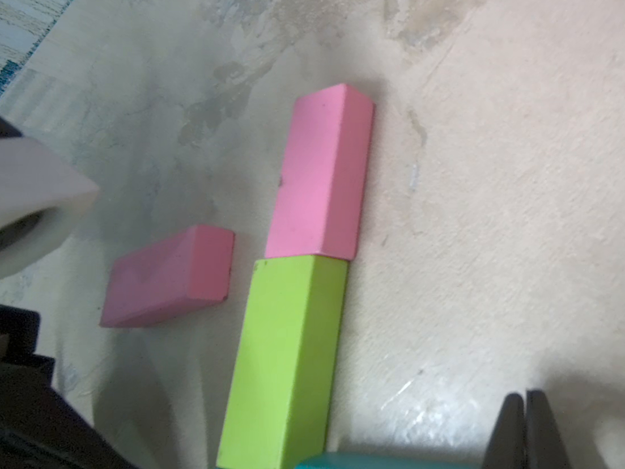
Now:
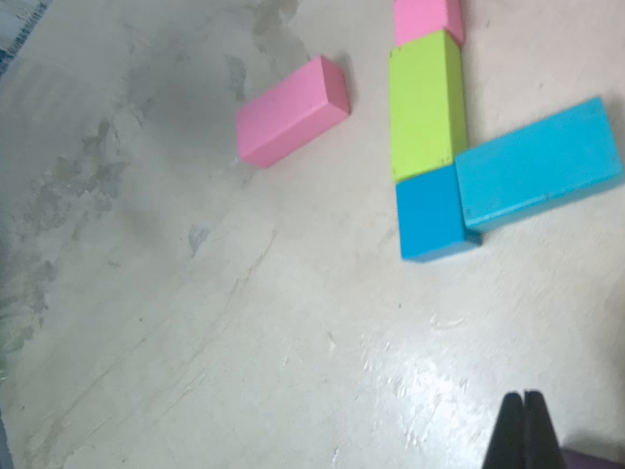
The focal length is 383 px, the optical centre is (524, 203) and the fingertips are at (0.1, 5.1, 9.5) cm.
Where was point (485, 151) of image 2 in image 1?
out of view
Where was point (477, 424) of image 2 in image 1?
out of view
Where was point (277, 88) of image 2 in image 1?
[157, 247]
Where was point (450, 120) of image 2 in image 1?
[292, 408]
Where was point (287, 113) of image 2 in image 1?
[148, 291]
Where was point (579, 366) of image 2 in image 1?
out of view
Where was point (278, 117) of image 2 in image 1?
[139, 292]
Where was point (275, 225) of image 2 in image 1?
[132, 405]
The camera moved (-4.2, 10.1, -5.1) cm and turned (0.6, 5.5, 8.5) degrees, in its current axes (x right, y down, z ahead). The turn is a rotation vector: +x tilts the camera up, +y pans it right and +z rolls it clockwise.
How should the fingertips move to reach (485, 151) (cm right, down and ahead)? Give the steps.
Match in image 1: out of view, so can't triangulate
Depth ≈ 14.9 cm
Right of the camera = (x - centre x) · depth / focal length = (485 - 524) · 14.9 / 383 = -1.5 cm
Down from the camera = (y - centre y) · depth / focal length = (151 - 203) · 14.9 / 383 = -2.0 cm
Offset = (right, down, depth) - fingertips = (-1.5, -2.0, 14.9) - (0.1, 5.1, 9.5) = (-1.6, -7.1, 5.4) cm
Between the fingers? no
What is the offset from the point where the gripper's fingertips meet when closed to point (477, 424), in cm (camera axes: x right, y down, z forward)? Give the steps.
Match in image 1: out of view, so can't triangulate
Depth ≈ 14.2 cm
Right of the camera ≈ -1.8 cm
Down from the camera ≈ 7.7 cm
Offset = (right, down, depth) - fingertips = (-1.8, 7.7, 14.2) - (0.1, 5.1, 9.5) = (-1.9, 2.6, 4.7) cm
Between the fingers? no
